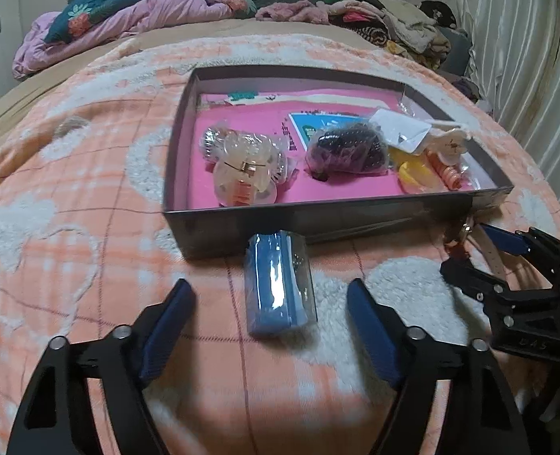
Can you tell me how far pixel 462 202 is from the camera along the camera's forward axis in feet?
0.48

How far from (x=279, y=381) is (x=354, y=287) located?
5.8 centimetres

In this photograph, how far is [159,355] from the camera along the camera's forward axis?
71 millimetres

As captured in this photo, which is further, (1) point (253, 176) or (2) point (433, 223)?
(2) point (433, 223)

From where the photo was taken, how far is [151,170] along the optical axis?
6.73 inches

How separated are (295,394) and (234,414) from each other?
0.099 ft

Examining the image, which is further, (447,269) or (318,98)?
(318,98)

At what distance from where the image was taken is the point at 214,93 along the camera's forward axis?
0.25m

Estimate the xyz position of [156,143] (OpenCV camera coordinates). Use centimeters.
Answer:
(-11.0, -7.5, 19.1)

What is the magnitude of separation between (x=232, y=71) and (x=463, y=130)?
0.26 meters

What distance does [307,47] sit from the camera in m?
0.51

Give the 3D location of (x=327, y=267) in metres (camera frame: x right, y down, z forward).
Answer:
(0.027, 0.023, 0.138)

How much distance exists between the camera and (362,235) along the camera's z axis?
148 millimetres

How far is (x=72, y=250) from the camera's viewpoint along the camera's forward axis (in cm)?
11.5

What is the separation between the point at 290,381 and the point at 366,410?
4.4 cm

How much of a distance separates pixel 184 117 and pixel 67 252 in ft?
0.45

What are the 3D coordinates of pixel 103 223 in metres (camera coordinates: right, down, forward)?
(-0.117, -0.002, 0.133)

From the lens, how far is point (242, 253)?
134mm

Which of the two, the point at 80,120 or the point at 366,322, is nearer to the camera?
the point at 366,322

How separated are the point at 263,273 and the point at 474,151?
277mm

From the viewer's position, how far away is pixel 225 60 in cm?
35.6

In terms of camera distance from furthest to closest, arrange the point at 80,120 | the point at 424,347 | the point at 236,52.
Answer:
the point at 236,52
the point at 80,120
the point at 424,347

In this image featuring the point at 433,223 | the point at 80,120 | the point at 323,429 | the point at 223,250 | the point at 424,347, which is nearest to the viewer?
the point at 424,347
